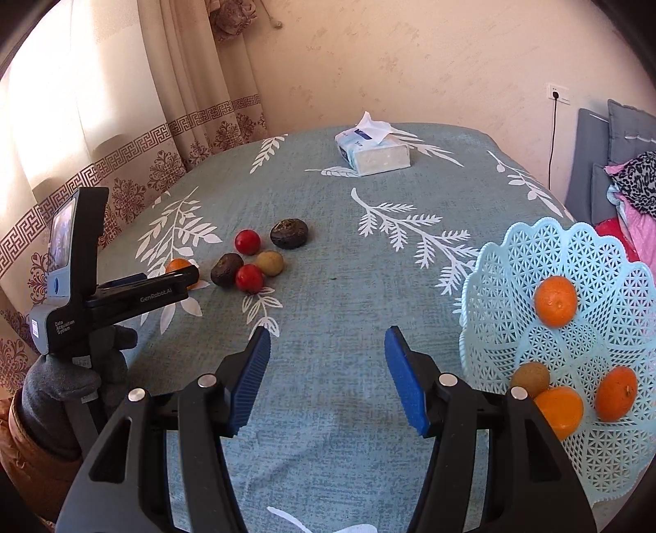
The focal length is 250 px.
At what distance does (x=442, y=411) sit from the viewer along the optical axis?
0.210 feet

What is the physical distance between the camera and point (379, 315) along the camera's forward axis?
0.626ft

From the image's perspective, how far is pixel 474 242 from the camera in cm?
22.6

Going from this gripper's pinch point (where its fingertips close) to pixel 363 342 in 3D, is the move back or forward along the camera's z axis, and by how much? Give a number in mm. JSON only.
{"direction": "forward", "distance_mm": 46}

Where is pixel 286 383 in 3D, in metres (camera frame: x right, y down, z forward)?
(-0.027, 0.079, 0.160)

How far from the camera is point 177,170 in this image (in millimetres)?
593

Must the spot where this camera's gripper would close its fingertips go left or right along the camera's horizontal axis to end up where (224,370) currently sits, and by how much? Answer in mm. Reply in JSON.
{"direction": "left", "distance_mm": 38}

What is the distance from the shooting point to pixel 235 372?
0.08 m

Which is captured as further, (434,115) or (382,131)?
(434,115)

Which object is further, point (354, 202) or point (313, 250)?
point (354, 202)

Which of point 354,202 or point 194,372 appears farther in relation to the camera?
point 354,202

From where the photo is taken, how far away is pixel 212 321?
0.711 ft

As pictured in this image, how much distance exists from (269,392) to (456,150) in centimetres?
48.8

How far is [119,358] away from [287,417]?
0.14m

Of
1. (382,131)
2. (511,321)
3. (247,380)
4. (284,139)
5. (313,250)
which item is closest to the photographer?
(247,380)

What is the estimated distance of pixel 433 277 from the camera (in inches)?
8.10

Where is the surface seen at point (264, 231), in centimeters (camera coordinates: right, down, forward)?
(-7.7, -4.8, 31.1)

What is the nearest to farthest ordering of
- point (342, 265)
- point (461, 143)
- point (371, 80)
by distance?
point (342, 265) → point (461, 143) → point (371, 80)

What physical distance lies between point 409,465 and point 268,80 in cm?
131.9

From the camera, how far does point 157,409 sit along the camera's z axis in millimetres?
61

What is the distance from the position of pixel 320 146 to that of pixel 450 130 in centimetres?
29.4

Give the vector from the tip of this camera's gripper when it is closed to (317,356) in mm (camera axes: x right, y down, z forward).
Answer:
(-7, 26, 46)

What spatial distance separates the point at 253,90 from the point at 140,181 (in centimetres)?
71.5

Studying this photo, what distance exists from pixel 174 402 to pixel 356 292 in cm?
16.7

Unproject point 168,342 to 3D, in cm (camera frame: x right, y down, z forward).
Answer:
(-15.1, 7.1, 20.3)

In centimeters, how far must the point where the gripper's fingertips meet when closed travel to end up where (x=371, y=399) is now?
5.5

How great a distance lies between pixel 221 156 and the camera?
58.2cm
